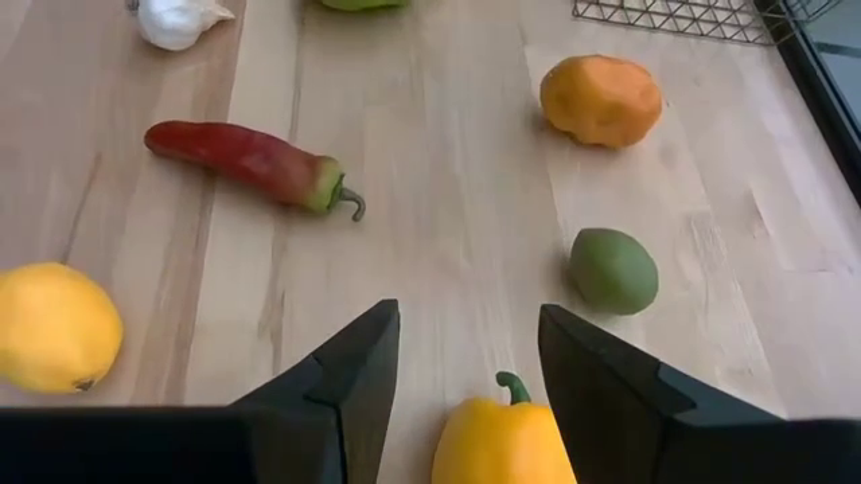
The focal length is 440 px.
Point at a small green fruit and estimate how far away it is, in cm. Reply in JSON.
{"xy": [611, 264], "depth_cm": 26.6}
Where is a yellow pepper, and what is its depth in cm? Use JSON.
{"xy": [501, 448], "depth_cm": 18.3}
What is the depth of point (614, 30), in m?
0.425
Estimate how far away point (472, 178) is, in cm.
31.9
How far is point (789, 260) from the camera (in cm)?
34.7
